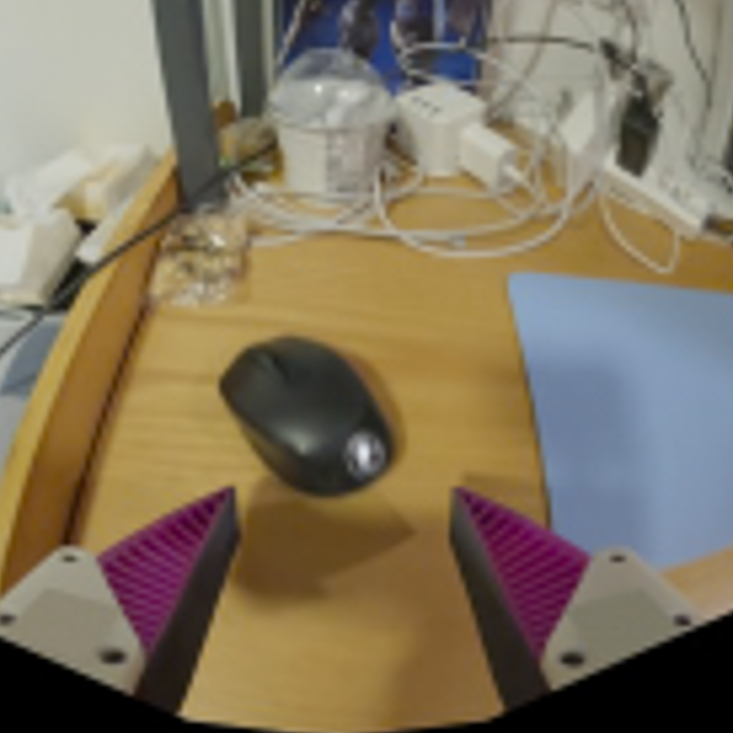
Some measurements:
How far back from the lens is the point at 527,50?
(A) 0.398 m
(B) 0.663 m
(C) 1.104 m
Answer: A
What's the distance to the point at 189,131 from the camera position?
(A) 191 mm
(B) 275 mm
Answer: B
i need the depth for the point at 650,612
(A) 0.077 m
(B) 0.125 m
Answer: A
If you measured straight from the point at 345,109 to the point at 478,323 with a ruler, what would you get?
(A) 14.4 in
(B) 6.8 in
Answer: B
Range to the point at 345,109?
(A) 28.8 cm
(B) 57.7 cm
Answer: A
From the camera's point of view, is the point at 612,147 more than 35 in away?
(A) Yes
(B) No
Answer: B
